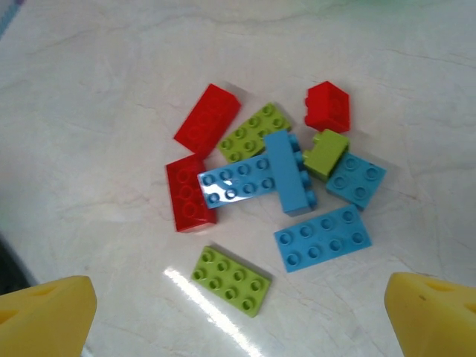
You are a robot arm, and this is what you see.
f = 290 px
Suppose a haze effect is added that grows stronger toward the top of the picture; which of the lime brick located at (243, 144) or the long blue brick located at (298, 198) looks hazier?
the lime brick
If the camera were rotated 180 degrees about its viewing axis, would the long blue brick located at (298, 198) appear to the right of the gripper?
no
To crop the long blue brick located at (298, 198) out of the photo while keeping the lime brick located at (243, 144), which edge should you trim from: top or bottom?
bottom
